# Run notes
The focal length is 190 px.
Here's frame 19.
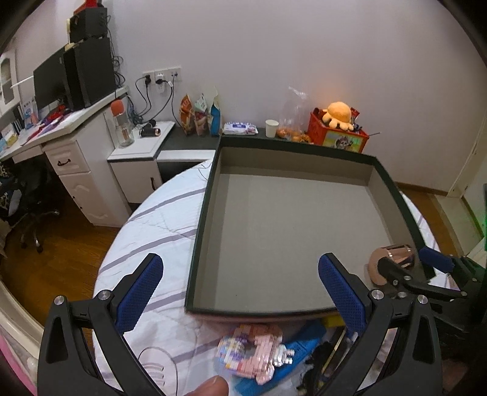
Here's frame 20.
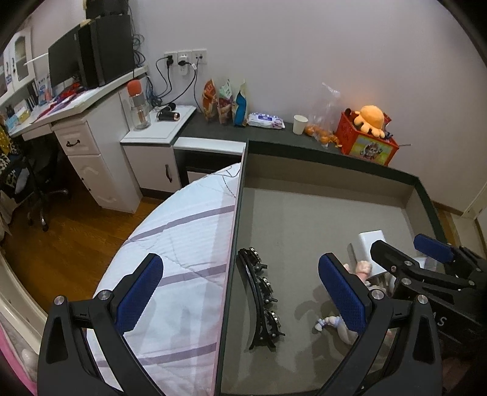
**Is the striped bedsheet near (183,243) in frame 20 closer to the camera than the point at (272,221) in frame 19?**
Yes.

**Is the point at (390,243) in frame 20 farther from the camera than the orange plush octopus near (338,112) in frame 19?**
No.

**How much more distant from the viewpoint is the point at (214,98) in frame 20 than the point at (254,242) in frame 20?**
About 66.1 cm.

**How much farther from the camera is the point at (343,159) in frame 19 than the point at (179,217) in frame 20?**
8.9 cm.

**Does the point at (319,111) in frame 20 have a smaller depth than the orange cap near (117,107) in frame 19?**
No.

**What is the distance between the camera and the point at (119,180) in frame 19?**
About 92.5 cm.

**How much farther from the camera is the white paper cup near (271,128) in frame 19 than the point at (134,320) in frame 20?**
91.9 cm.

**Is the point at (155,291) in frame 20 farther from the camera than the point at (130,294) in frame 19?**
Yes.

